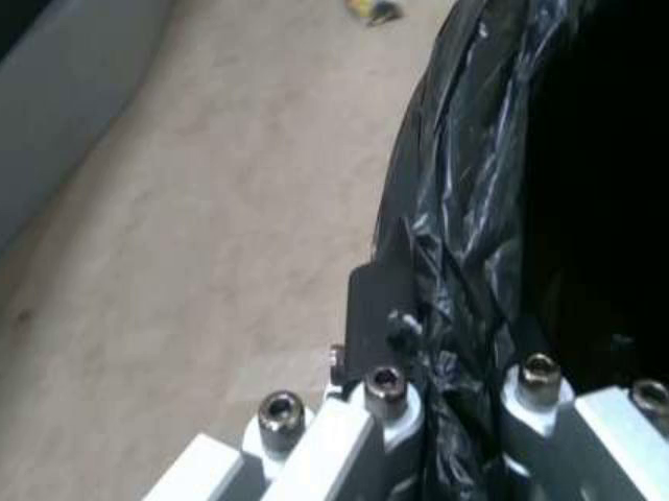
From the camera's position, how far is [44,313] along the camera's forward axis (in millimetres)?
693

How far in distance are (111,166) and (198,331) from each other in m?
0.385

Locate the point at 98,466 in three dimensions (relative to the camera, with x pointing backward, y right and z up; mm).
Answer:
(-528, -241, -166)

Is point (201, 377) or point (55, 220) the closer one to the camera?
point (201, 377)

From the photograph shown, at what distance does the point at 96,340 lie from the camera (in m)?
0.637

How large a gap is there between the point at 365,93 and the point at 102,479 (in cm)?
55.3

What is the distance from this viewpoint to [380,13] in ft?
3.175

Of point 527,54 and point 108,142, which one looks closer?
point 527,54

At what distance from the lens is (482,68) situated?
0.383 ft

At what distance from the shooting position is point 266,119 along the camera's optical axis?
0.846m

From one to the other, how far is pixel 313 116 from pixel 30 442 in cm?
50.4

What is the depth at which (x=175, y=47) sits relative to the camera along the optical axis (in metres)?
1.090

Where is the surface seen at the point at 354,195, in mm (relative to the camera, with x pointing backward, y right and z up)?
(-682, 28, 54)

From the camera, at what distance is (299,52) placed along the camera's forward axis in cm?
95.7

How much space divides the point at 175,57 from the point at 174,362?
634 millimetres

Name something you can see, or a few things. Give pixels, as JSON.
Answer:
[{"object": "black liner", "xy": [474, 197]}]

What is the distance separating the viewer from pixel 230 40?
105.3cm

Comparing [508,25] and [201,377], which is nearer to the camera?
[508,25]
